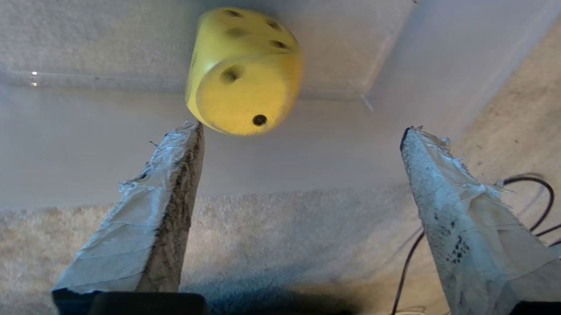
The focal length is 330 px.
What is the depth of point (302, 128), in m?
0.260
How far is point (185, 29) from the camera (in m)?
0.177
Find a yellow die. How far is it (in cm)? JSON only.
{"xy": [244, 70], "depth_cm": 14.3}
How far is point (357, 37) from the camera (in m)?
0.214
